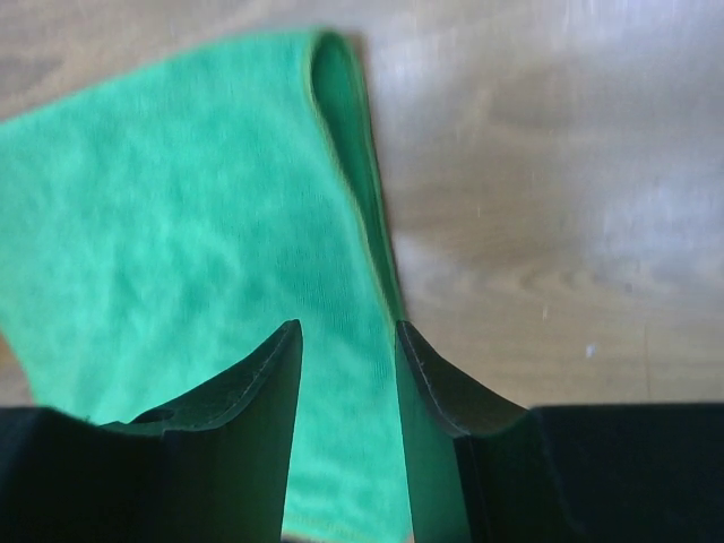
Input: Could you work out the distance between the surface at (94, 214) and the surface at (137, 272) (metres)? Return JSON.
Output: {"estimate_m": 0.038}
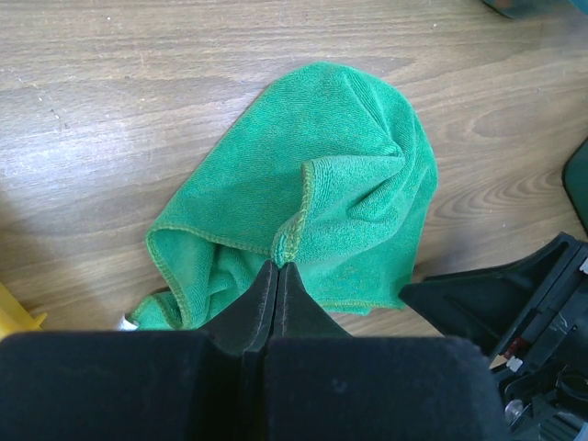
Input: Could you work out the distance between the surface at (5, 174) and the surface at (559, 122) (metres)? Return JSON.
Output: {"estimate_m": 0.486}
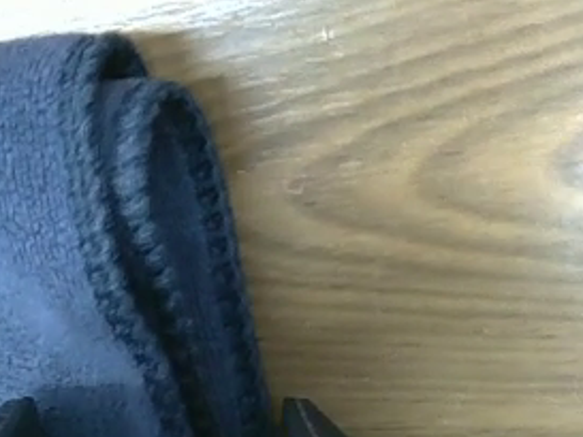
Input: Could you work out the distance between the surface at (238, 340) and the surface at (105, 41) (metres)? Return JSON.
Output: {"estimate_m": 0.052}
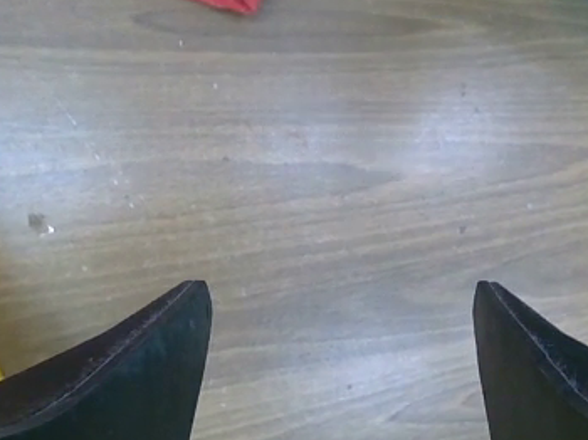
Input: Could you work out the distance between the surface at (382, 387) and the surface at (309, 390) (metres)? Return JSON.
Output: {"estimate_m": 0.040}
